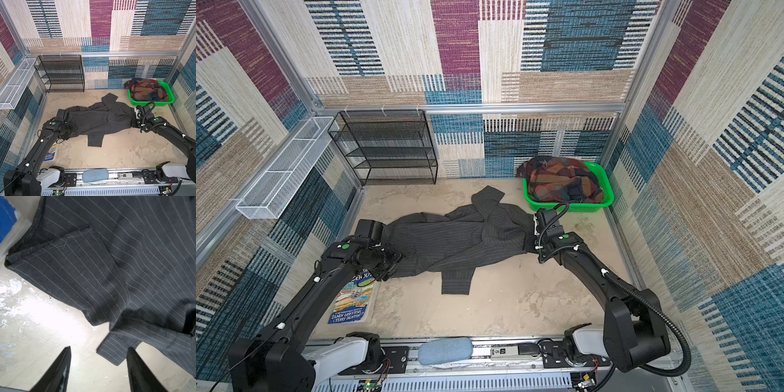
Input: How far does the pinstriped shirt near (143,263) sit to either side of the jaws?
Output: 88mm right
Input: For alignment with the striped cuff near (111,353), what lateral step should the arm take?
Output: 33mm right
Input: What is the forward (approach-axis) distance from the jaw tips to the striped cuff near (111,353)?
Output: 117mm
